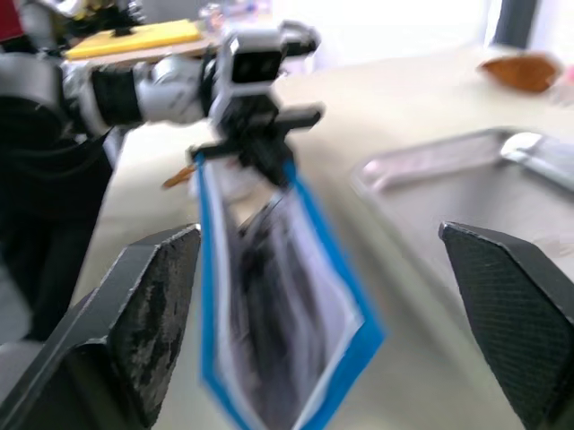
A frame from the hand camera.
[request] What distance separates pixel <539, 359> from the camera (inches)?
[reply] The depth is 2.5 inches.
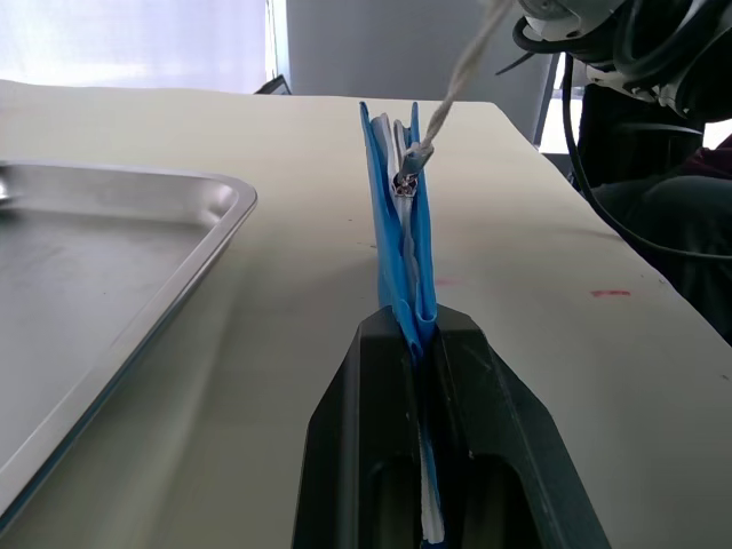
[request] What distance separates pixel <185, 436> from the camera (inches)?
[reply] The depth is 6.2 inches.
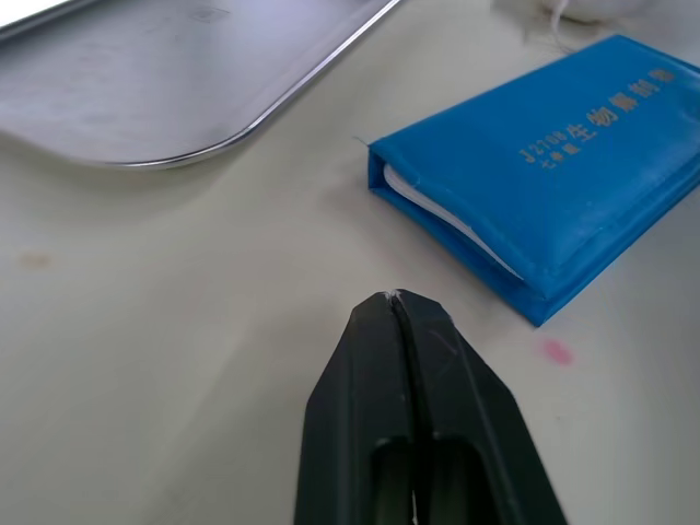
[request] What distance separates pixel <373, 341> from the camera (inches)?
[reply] The depth is 2.8 inches.
